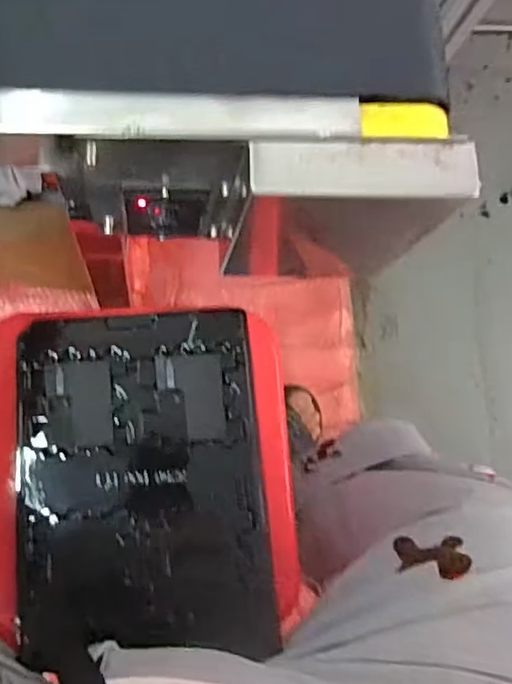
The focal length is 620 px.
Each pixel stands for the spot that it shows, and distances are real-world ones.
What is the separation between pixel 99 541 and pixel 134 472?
0.212ft

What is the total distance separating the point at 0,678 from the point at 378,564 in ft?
1.098

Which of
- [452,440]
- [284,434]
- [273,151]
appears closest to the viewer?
[273,151]

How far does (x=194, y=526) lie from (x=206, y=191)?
0.301 meters

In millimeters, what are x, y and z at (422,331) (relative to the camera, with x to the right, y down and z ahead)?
(275, -29, 1180)

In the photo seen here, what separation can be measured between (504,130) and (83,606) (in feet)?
3.874

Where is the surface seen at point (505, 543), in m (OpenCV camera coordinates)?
(0.191, 0.157, 0.577)

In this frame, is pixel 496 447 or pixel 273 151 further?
pixel 496 447

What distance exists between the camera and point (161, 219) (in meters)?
0.435

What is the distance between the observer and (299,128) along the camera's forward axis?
1.154 feet

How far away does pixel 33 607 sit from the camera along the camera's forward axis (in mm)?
522

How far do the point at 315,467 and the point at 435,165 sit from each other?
455 mm

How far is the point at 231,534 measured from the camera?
1.840 ft

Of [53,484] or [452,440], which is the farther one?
[452,440]

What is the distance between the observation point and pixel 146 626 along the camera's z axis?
535 mm

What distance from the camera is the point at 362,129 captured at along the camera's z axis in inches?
14.20

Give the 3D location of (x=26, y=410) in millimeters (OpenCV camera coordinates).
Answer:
(-211, 62, 541)

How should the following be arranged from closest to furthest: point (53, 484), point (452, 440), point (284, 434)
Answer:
point (53, 484) < point (284, 434) < point (452, 440)

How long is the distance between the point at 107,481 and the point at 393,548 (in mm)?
260

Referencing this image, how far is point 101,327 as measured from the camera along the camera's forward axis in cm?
56.1

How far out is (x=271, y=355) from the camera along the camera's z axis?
0.618 m

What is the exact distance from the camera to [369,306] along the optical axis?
1170mm
